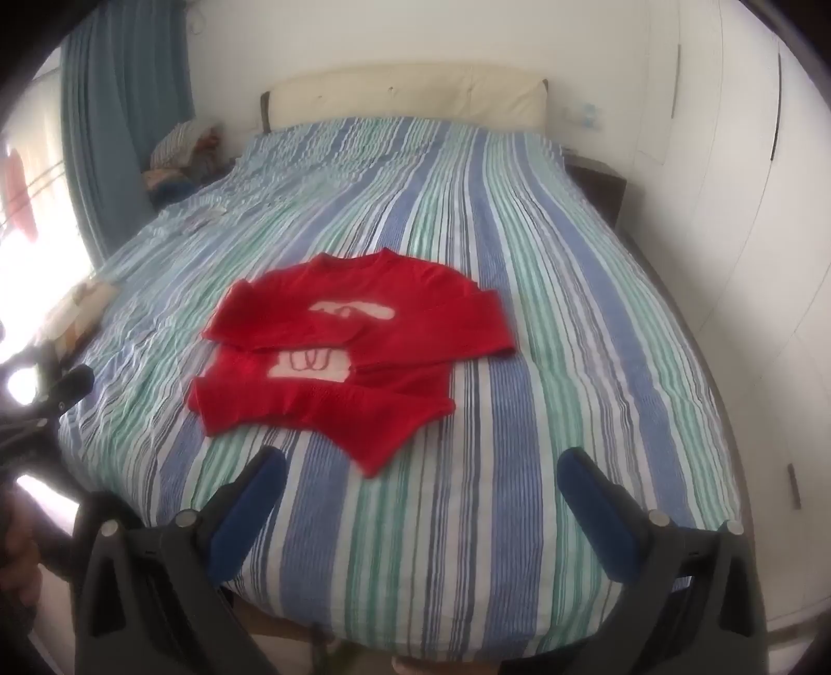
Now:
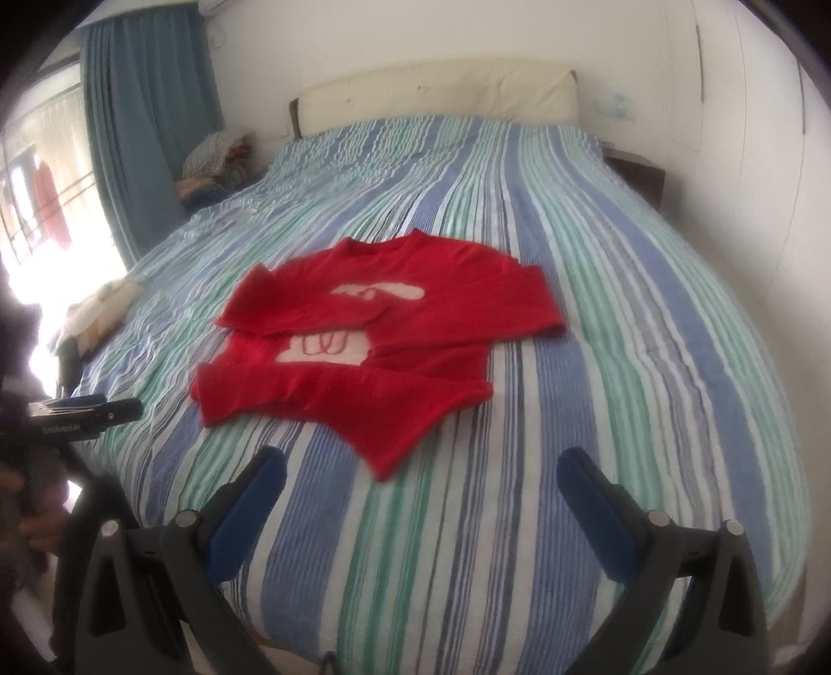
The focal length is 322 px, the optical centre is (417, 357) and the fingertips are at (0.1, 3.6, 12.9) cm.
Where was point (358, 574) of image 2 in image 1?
[357, 555]
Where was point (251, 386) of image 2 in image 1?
[249, 400]
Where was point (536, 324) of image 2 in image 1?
[491, 346]
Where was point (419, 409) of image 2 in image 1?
[397, 422]
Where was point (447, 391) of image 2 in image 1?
[419, 407]
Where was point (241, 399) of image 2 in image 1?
[241, 412]
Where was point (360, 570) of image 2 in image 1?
[358, 552]
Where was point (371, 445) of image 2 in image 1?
[360, 450]
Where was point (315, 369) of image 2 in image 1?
[306, 386]
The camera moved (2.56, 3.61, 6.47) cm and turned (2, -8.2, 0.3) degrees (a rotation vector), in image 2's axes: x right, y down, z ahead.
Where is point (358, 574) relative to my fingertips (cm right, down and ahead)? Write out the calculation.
Match in image 1: (357, 555)
Lens distortion: noticeable, but triangulation still works here
With the camera's turn undone = (357, 555) rotated by (-2, 8.2, -0.3) degrees = (404, 568)
Parallax in x = 404 - 358 = 46 px
Pixels from centre = 404 - 417 = -13 px
Depth = (focal length * move right - pixels from centre * move ahead) / parallax = (322 * 2.56 - (-13) * 6.47) / 46 = (824.32 - (-84.11)) / 46 = 908.43 / 46 = 19.7 cm
Right of the camera ≈ -4.4 cm
Down from the camera ≈ 16.2 cm
From the fingertips = (right, down, depth) - fingertips = (-4.4, 16.2, 19.7) - (0.1, 3.6, 12.9) = (-4.5, 12.6, 6.8) cm
Between the fingers? no
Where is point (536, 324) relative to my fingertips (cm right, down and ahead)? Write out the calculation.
Match in image 1: (491, 346)
Lens distortion: too large to triangulate
Depth ≈ 33.7 cm
Right of the camera ≈ 13.2 cm
Down from the camera ≈ -3.6 cm
From the fingertips = (right, down, depth) - fingertips = (13.2, -3.6, 33.7) - (0.1, 3.6, 12.9) = (13.1, -7.2, 20.8) cm
Between the fingers? no
